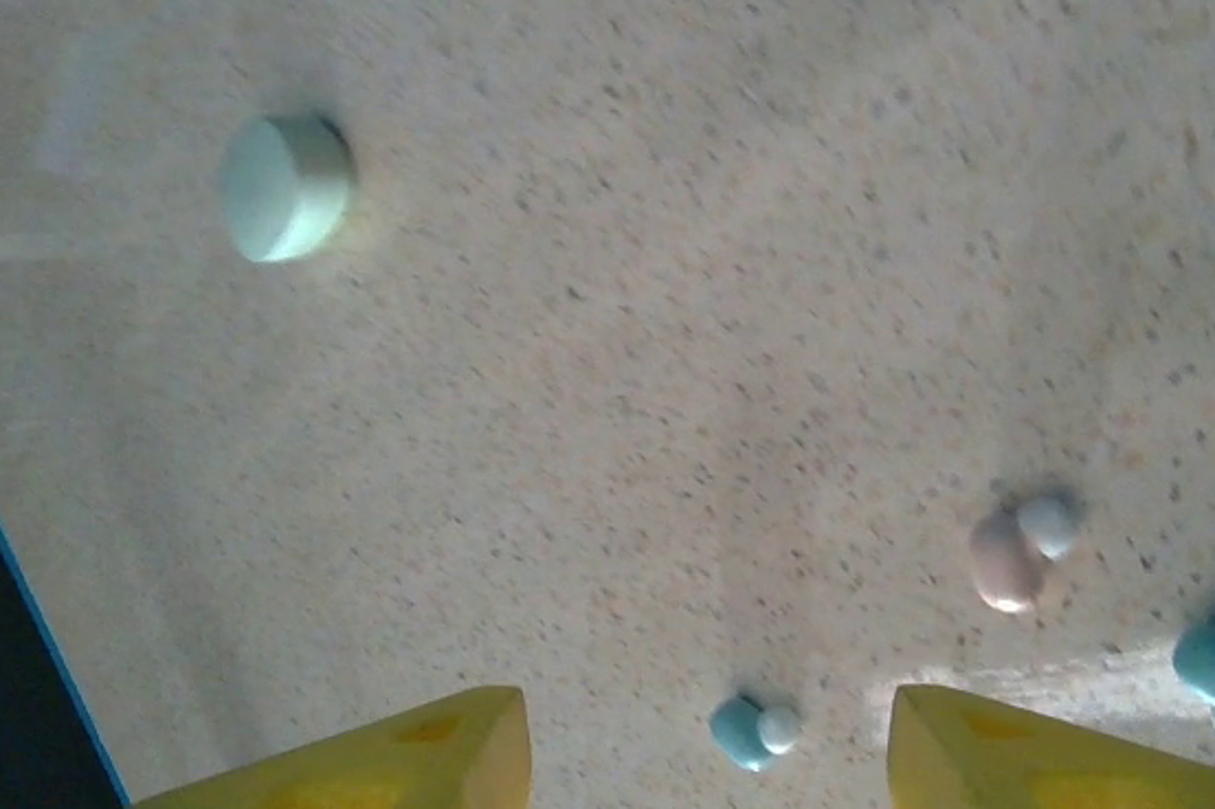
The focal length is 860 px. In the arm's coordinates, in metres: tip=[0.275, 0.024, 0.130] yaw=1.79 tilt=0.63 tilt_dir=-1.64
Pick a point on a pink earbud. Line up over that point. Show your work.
Pink earbud: at (1007, 559)
Spot straight below the gripper: (1027, 432)
Error right in the image: about 0.000 m
Error up in the image: about -0.026 m
Image right, in the arm's axes = (cos(yaw), sin(yaw)) = (cos(1.79), sin(1.79)) = (-0.217, 0.976)
Image up, in the arm's axes = (-sin(yaw), cos(yaw)) = (-0.976, -0.217)
Move = error right * image right + error up * image up = 0.000 * (-0.217, 0.976) + (-0.026) * (-0.976, -0.217) = (0.025, 0.006) m
Goal = tip + move = (0.275, 0.024) + (0.025, 0.006) = (0.300, 0.030) m
Distance to move = sqrt(0.025^2 + 0.006^2) = 0.026 m
Lined up already (within 0.02 m)? 0.026 >= 0.02, so no
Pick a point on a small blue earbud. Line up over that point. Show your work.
Small blue earbud: at (748, 730)
Spot straight below the gripper: (1027, 432)
Error right in the image: about -0.068 m
Error up in the image: about -0.102 m
Image right, in the arm's axes = (cos(yaw), sin(yaw)) = (cos(1.79), sin(1.79)) = (-0.217, 0.976)
Image up, in the arm's axes = (-sin(yaw), cos(yaw)) = (-0.976, -0.217)
Move = error right * image right + error up * image up = -0.068 * (-0.217, 0.976) + (-0.102) * (-0.976, -0.217) = (0.114, -0.044) m
Goal = tip + move = (0.275, 0.024) + (0.114, -0.044) = (0.389, -0.020) m
Distance to move = sqrt(0.114^2 + (-0.044)^2) = 0.122 m
Lined up already (within 0.02 m)? 0.122 >= 0.02, so no
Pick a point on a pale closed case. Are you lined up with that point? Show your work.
Pale closed case: at (284, 187)
Spot straight below the gripper: (1027, 432)
Error right in the image: about -0.239 m
Error up in the image: about 0.050 m
Image right, in the arm's axes = (cos(yaw), sin(yaw)) = (cos(1.79), sin(1.79)) = (-0.217, 0.976)
Image up, in the arm's axes = (-sin(yaw), cos(yaw)) = (-0.976, -0.217)
Move = error right * image right + error up * image up = -0.239 * (-0.217, 0.976) + 0.050 * (-0.976, -0.217) = (0.003, -0.244) m
Goal = tip + move = (0.275, 0.024) + (0.003, -0.244) = (0.278, -0.220) m
Distance to move = sqrt(0.003^2 + (-0.244)^2) = 0.244 m
Lined up (within 0.02 m)? 0.244 >= 0.02, so no
